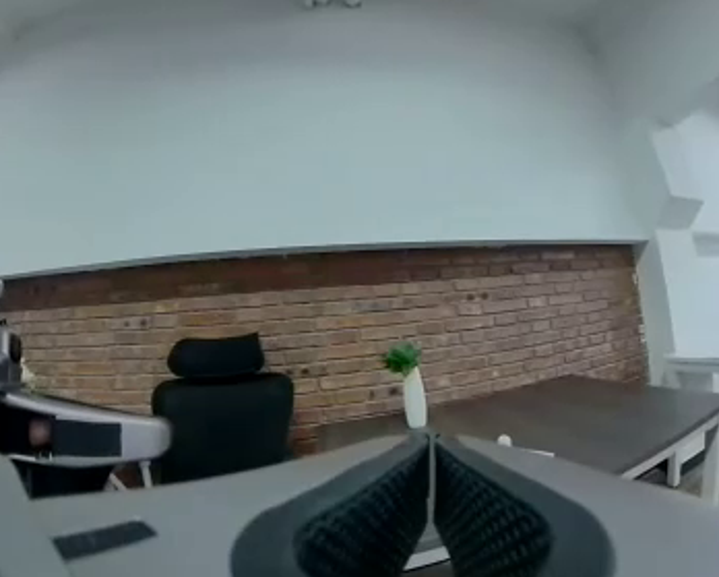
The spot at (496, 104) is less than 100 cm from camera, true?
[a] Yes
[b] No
b
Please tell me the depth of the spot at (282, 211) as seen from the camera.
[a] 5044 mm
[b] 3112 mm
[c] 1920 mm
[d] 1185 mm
d
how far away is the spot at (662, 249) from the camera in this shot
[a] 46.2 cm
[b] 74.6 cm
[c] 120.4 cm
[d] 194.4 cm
c
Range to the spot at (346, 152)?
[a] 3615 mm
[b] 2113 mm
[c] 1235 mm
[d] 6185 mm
c
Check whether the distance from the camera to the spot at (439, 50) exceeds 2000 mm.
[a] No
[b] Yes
a
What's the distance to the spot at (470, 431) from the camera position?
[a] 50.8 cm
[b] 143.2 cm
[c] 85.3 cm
c
